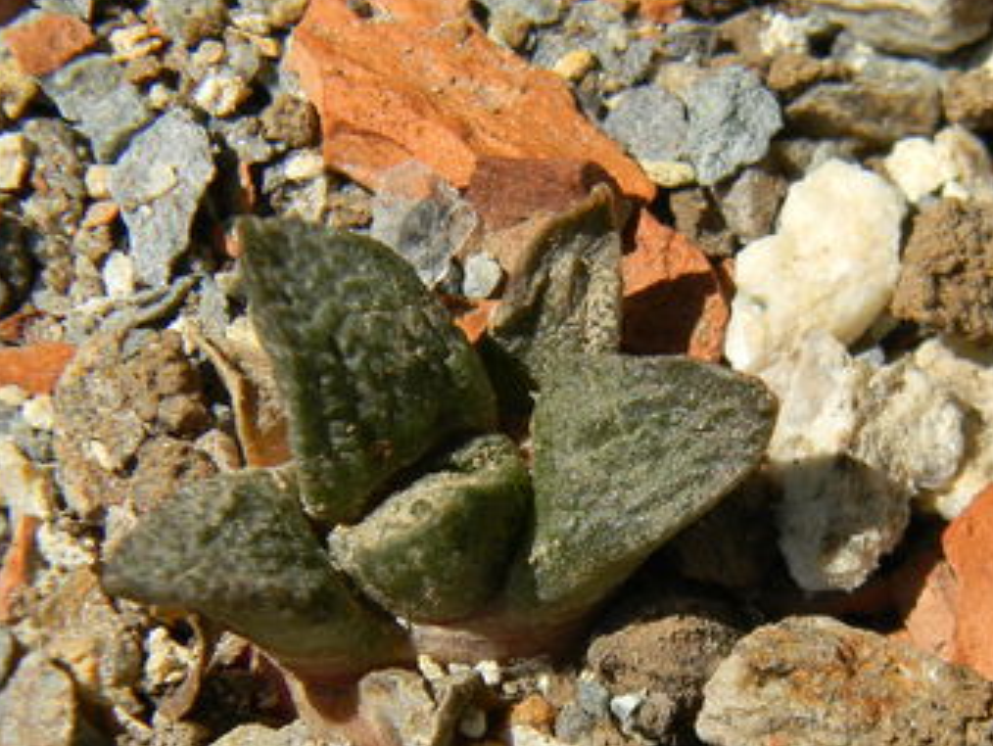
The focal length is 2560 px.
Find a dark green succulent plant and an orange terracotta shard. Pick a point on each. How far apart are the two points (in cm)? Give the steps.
Dark green succulent plant: at (439, 462), depth ≈ 10.0 cm
Orange terracotta shard: at (433, 86), depth ≈ 11.3 cm
Gap in the image plane ≈ 1.7 cm
Depth gap = 11.3 − 10.0 = 1.3 cm
Distance = √(gap in the image plane² + depth gap²) = √(1.7² + 1.3²) = 2.1 cm
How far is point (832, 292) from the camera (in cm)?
11.1
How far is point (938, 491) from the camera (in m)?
0.108
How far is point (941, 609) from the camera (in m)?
0.106
